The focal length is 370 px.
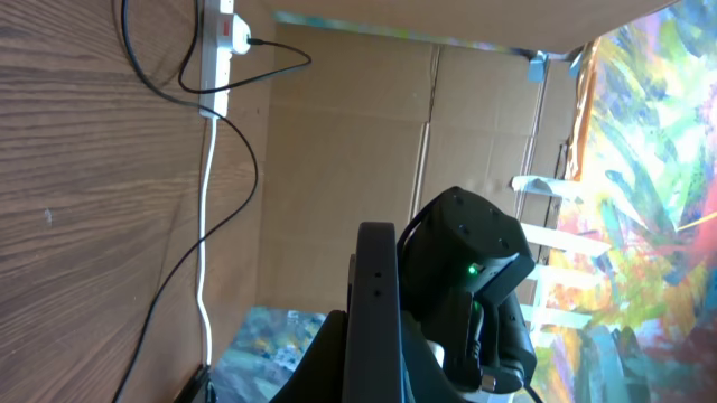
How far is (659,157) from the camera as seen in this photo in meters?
1.059

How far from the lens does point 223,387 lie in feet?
3.649

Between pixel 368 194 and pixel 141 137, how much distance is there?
2.252ft

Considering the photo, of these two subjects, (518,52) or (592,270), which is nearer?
(518,52)

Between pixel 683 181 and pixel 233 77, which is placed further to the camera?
pixel 683 181

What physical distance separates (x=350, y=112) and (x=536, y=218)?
24.73 inches

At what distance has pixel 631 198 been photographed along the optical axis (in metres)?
1.077

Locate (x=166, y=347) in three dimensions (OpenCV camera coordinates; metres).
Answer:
(-0.280, 0.211, 0.524)

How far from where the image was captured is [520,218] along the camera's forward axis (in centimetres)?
107.2

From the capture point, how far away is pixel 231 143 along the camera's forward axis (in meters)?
0.708

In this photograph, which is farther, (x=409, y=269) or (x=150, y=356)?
(x=150, y=356)

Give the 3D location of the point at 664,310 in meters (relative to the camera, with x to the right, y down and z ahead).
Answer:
(0.967, 0.344, 1.139)

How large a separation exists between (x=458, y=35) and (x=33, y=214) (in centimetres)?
91.8

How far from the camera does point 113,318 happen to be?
0.389m

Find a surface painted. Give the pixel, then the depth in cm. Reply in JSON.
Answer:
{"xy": [657, 168], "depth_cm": 106.4}

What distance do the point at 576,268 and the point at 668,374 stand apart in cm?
49.3

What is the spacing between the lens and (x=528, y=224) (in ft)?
3.532

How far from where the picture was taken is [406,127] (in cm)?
101.4
